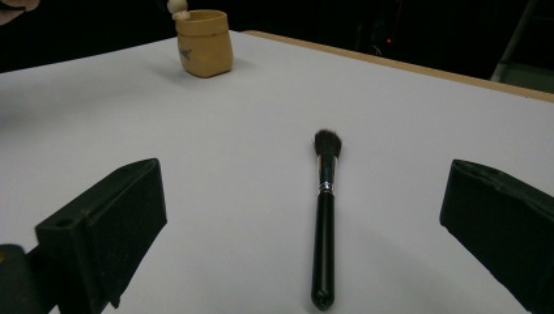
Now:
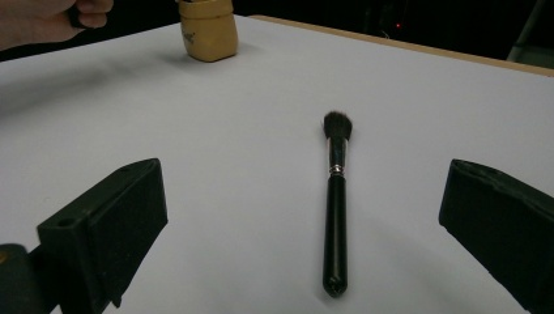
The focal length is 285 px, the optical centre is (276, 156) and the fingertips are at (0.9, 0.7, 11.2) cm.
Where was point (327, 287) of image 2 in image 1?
[315, 300]
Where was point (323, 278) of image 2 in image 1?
[311, 291]
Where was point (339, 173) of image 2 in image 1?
[328, 190]
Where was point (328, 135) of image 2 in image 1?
[318, 152]
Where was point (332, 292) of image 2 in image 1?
[320, 305]
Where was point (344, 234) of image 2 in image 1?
[332, 249]
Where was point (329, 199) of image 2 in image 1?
[319, 216]
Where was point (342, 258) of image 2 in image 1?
[330, 272]
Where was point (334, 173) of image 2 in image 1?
[323, 190]
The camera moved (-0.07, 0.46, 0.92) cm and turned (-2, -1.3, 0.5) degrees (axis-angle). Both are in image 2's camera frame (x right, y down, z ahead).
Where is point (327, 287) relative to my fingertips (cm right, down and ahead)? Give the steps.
In image 1: (315, 300)
Lens distortion: small
With the camera's turn undone = (315, 300) rotated by (2, 1.3, -0.5) degrees = (322, 288)
Shift in x = 322 − 327 = -5 px, too small to triangulate
Depth by eye ≈ 13.1 cm
Right of the camera = (x − centre x) × depth ÷ focal length = (327 − 276) × 13.1 ÷ 285 = 2.3 cm
Down from the camera = (y − centre y) × depth ÷ focal length = (287 − 156) × 13.1 ÷ 285 = 6.0 cm
From the fingertips = (right, down, depth) − fingertips = (2.3, 6.0, 13.1) − (0.9, 0.7, 11.2) = (1.4, 5.3, 1.9) cm
Between the fingers? no
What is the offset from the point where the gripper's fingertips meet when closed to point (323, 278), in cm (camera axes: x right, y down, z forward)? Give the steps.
In image 1: (311, 291)
Lens distortion: small
With the camera's turn undone = (311, 291) rotated by (2, 1.3, -0.5) degrees = (318, 279)
Shift in x = 318 − 323 = -5 px, too small to triangulate
Depth by eye ≈ 13.4 cm
Right of the camera = (x − centre x) × depth ÷ focal length = (323 − 276) × 13.4 ÷ 285 = 2.2 cm
Down from the camera = (y − centre y) × depth ÷ focal length = (278 − 156) × 13.4 ÷ 285 = 5.7 cm
From the fingertips = (right, down, depth) − fingertips = (2.2, 5.7, 13.4) − (0.9, 0.7, 11.2) = (1.3, 5.0, 2.2) cm
Between the fingers? no
